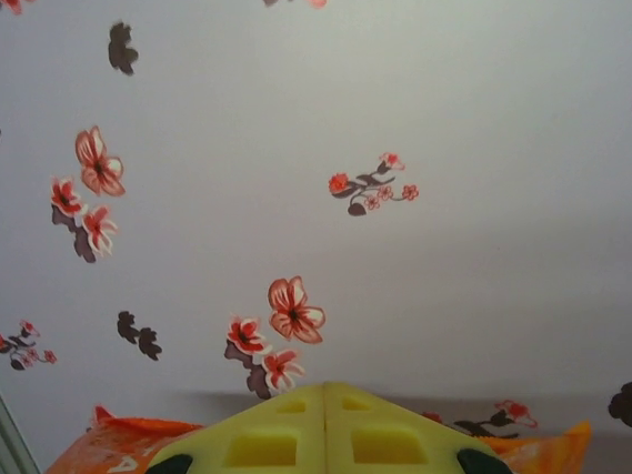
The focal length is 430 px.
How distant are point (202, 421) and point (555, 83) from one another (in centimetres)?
47.5

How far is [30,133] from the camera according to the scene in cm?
44.0

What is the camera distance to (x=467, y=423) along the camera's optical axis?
376 mm

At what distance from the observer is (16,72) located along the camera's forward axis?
42.0 cm

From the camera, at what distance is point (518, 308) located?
0.327 meters

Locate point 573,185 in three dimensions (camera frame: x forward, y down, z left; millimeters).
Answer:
(288, -34, -173)

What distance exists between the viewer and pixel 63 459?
30.3 cm

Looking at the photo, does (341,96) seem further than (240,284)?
No

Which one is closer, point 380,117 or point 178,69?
point 380,117

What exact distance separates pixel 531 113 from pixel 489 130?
0.028 meters

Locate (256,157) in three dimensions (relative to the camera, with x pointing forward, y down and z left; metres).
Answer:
(0.364, -0.067, 0.050)

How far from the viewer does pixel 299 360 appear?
418 millimetres

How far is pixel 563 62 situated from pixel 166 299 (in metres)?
0.404

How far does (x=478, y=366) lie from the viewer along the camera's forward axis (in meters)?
0.355

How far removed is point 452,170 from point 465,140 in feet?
0.075

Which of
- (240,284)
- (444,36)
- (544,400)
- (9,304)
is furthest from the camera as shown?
(9,304)

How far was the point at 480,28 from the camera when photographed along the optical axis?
27.7 centimetres

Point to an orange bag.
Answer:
(97,461)
